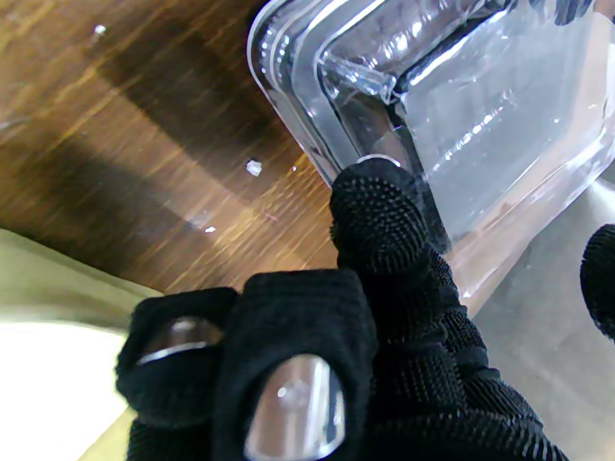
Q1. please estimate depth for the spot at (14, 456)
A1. 15.3 centimetres

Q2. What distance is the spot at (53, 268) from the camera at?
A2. 11.0 centimetres

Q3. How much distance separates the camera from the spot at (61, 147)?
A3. 11.2 centimetres

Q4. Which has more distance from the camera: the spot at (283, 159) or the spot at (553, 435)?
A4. the spot at (553, 435)

